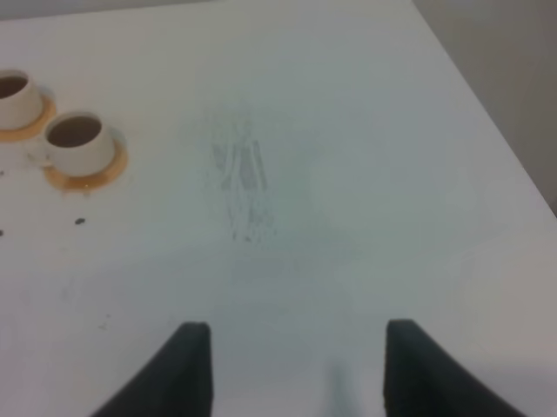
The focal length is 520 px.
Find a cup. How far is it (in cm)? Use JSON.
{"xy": [20, 95], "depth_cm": 49.1}
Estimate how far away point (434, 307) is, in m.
0.400
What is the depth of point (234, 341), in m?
0.382
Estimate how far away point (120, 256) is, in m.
0.431
